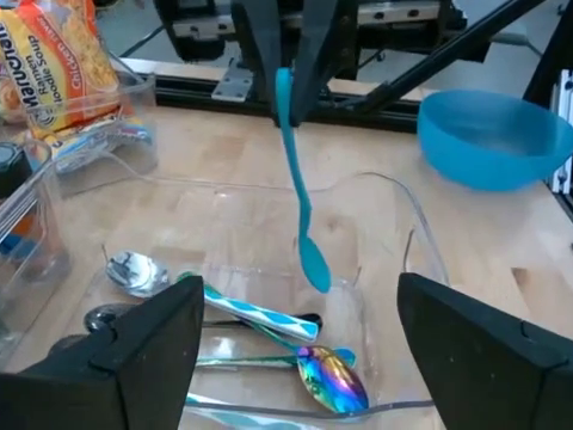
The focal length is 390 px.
how far is it the surface at (166,253) to the surface at (424,395)
0.234 m.
dist the surface at (457,123) to the surface at (234,238)?
0.348 m.
Please tell me whether the surface at (131,256) or the surface at (457,123) is farther from the camera.
The surface at (457,123).
